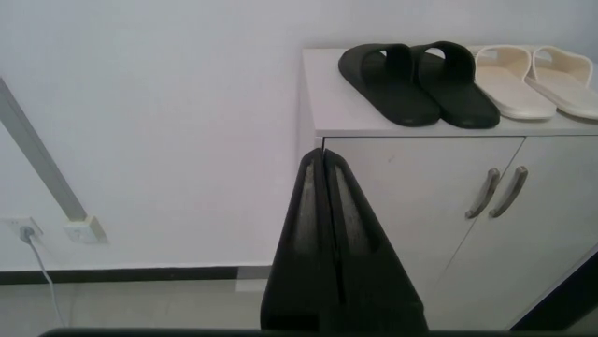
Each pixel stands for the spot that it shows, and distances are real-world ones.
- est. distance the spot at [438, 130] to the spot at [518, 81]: 17.2 centimetres
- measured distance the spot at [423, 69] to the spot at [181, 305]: 84.5 centimetres
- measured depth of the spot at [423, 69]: 38.8 centimetres
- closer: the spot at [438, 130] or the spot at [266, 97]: the spot at [438, 130]
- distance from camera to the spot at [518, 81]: 38.6 centimetres
